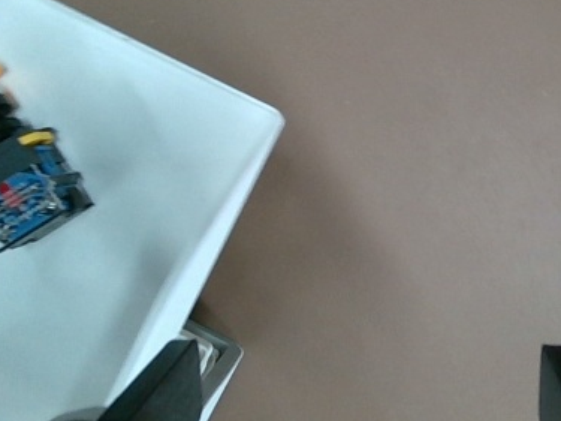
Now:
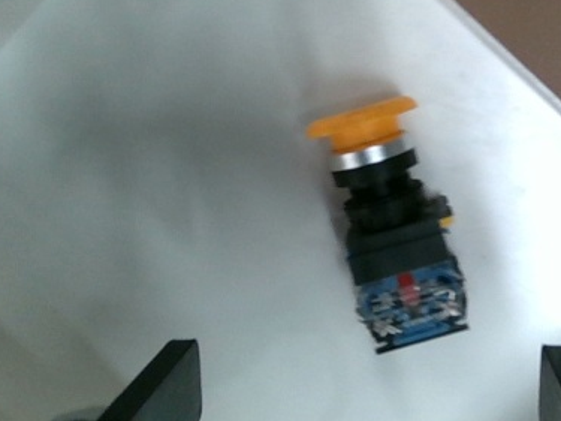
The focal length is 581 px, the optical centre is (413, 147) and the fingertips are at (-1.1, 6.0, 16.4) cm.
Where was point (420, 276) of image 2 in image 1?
[13, 182]
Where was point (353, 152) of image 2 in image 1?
out of view
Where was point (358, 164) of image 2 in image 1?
out of view
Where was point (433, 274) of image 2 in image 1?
[23, 178]
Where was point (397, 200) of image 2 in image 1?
out of view
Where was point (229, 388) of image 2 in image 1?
out of view
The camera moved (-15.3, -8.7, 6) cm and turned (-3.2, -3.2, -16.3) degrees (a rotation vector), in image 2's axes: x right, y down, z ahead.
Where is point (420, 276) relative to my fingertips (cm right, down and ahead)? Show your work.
Same point in image 1: (13, 182)
Lens distortion: small
With the camera's turn undone = (13, 182) rotated by (3.2, 3.2, 16.3) degrees = (68, 44)
Shift in x = 68 - 420 = -352 px
Pixels from centre = 68 - 413 = -345 px
Depth = (focal length * move right - pixels from centre * move ahead) / shift = (581 * (-15.3) - (-345) * 6) / (-352) = (-8889.3 - (-2070)) / (-352) = -6819.3 / (-352) = 19.4 cm
Right of the camera = (x - centre x) * depth / focal length = (420 - 413) * 19.4 / 581 = 0.2 cm
Down from the camera = (y - centre y) * depth / focal length = (276 - 147) * 19.4 / 581 = 4.3 cm
Offset = (right, down, depth) - fingertips = (0.2, 4.3, 19.4) - (-1.1, 6.0, 16.4) = (1.3, -1.7, 3.0) cm
If I closed now, would that point be between the fingertips? no
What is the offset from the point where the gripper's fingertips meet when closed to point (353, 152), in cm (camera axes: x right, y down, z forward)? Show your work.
Same point in image 1: out of view, so can't triangulate
Depth by eye: about 19.1 cm
Right of the camera = (x - centre x) * depth / focal length = (353 - 413) * 19.1 / 581 = -2.0 cm
Down from the camera = (y - centre y) * depth / focal length = (152 - 147) * 19.1 / 581 = 0.2 cm
Offset = (right, down, depth) - fingertips = (-2.0, 0.2, 19.1) - (-1.1, 6.0, 16.4) = (-0.9, -5.8, 2.7) cm
If I closed now, would that point be between the fingertips? no
